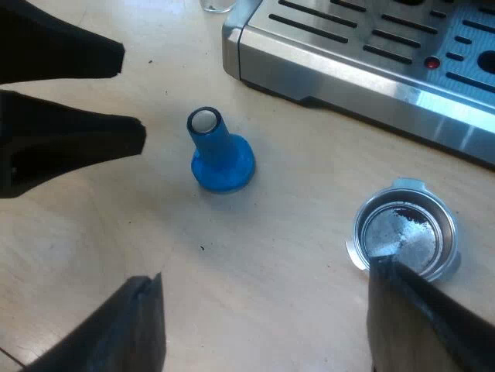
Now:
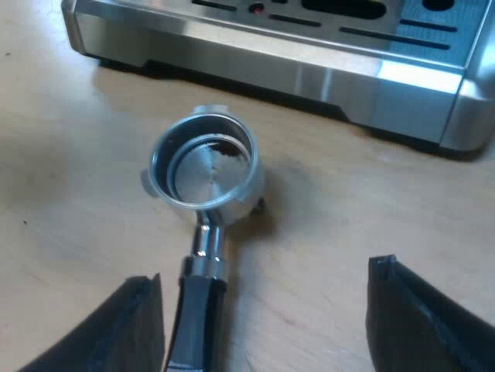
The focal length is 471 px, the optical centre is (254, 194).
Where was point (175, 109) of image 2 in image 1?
[328, 142]
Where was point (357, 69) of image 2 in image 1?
out of view
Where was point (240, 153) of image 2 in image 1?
[428, 222]
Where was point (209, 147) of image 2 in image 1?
[396, 212]
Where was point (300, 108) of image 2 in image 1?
[453, 152]
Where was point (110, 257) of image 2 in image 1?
[286, 290]
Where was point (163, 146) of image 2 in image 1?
[363, 215]
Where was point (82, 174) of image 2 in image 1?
[247, 204]
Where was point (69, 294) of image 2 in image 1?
[254, 321]
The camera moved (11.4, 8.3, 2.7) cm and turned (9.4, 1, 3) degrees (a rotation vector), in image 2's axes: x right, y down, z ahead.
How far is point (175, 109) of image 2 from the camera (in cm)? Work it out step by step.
In image 1: (328, 142)
Lens distortion: small
With the camera's turn undone = (328, 142) rotated by (-9.4, -1, -3) degrees = (318, 216)
Disparity in x = 318 - 175 = 143 px
Pixels from centre = 318 - 254 = 64 px
Depth = (focal length · move right - pixels from centre · move ahead) / disparity = (471 · 11.4 - 64 · 2.7) / 143 = (5369.4 - 172.8) / 143 = 5196.6 / 143 = 36.3 cm
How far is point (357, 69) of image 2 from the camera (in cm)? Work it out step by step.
In image 1: out of view, so can't triangulate
Estimated depth ≈ 28.3 cm
